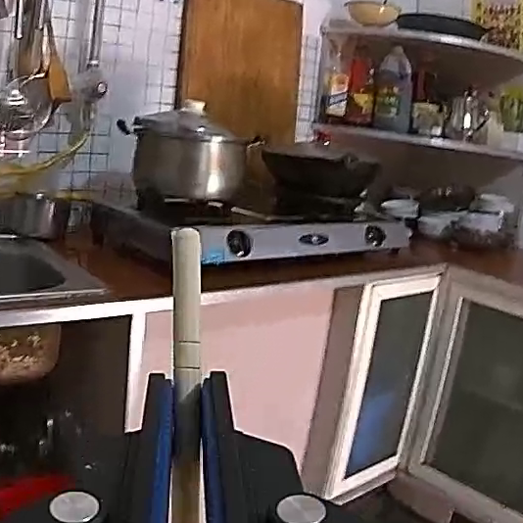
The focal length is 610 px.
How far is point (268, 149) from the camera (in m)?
1.488
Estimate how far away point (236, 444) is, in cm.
9.4
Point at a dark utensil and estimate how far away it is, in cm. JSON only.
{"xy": [302, 166], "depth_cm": 142.6}
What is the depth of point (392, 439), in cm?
155.9
